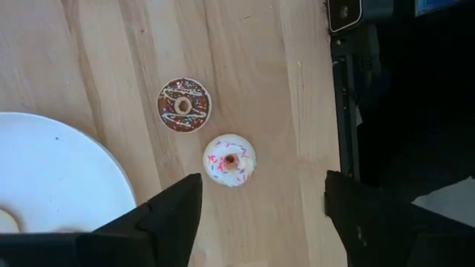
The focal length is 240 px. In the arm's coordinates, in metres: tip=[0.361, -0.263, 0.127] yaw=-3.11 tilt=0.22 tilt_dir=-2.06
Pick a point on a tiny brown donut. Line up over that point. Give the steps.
Tiny brown donut: pixel (183, 105)
Spot straight below the gripper: (237, 136)
Offset right in the picture ~ -0.047 m
Offset up in the picture ~ 0.029 m
Picture right, in the arm's axes = (cos(yaw), sin(yaw)) = (cos(-3.11), sin(-3.11)) = (-1.000, -0.032)
Picture up, in the arm's axes = (-sin(yaw), cos(yaw)) = (0.032, -1.000)
Move = offset right * picture right + offset up * picture up = -0.047 * (-1.000, -0.032) + 0.029 * (0.032, -1.000) = (0.048, -0.027) m
New position = tip + move = (0.361, -0.263) + (0.048, -0.027) = (0.409, -0.290) m
Length of the move = sqrt(0.048**2 + (-0.027)**2) = 0.055 m
Lined up already (within 0.02 m)? 0.055 >= 0.02, so no
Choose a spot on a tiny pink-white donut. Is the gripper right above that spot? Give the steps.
Tiny pink-white donut: pixel (231, 159)
Spot straight below the gripper: (237, 136)
Offset right in the picture ~ -0.006 m
Offset up in the picture ~ -0.022 m
Picture right, in the arm's axes = (cos(yaw), sin(yaw)) = (cos(-3.11), sin(-3.11)) = (-1.000, -0.032)
Picture up, in the arm's axes = (-sin(yaw), cos(yaw)) = (0.032, -1.000)
Move = offset right * picture right + offset up * picture up = -0.006 * (-1.000, -0.032) + (-0.022) * (0.032, -1.000) = (0.005, 0.022) m
New position = tip + move = (0.361, -0.263) + (0.005, 0.022) = (0.366, -0.241) m
Length of the move = sqrt(0.005**2 + 0.022**2) = 0.023 m
Lined up (within 0.02 m)? 0.023 >= 0.02, so no
